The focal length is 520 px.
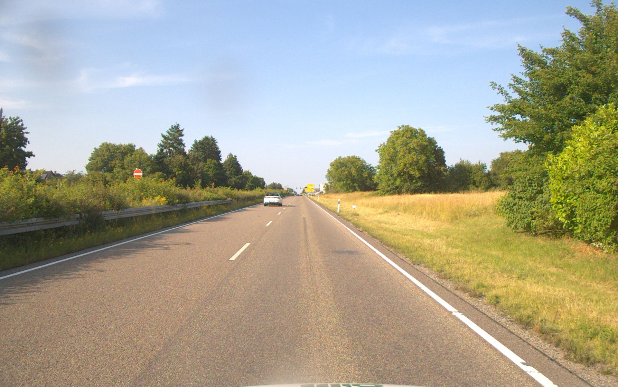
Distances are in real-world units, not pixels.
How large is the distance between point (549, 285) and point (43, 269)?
30.7ft

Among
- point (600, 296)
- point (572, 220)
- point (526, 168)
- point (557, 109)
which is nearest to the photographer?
point (600, 296)

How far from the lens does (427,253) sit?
45.9 ft

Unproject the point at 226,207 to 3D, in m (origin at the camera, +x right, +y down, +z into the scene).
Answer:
(-7.01, 1.34, 41.62)

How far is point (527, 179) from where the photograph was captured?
16.7m

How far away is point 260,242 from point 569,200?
8.69 meters

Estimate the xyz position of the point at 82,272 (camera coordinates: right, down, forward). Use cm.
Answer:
(-430, 146, 963)

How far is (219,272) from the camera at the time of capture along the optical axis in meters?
10.1

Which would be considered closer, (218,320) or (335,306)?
(218,320)

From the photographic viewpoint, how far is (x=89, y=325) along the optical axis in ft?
19.3

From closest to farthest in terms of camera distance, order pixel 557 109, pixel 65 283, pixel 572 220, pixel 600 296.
pixel 600 296
pixel 65 283
pixel 572 220
pixel 557 109

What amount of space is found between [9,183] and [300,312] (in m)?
9.23

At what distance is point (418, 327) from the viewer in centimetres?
603

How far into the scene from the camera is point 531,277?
9721 mm

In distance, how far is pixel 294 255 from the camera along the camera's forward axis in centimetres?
1266

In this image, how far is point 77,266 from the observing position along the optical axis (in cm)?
1065

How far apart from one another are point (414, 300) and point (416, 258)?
5461mm

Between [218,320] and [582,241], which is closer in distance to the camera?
[218,320]

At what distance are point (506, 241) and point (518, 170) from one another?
2.86 metres

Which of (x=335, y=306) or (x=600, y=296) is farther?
(x=600, y=296)

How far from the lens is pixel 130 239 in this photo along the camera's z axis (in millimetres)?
16660

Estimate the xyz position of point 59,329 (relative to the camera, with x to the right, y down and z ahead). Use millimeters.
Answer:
(-2833, 1475, 5780)

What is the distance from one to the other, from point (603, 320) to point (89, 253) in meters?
11.0
